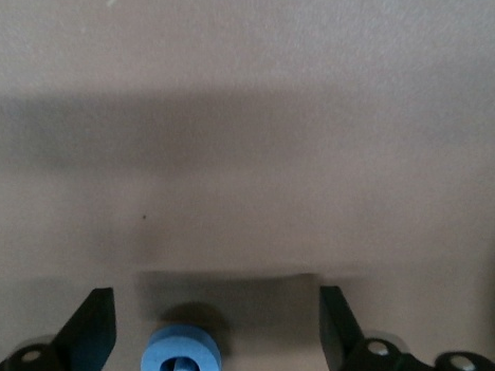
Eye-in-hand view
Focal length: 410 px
Q: Do we move right or left to line up with the blue letter at pixel x=179, y=367?
A: left
Q: Along the gripper frame's vertical axis, how far is the blue letter at pixel x=179, y=367 from where the gripper points (m)? Positive means up.
A: -0.025
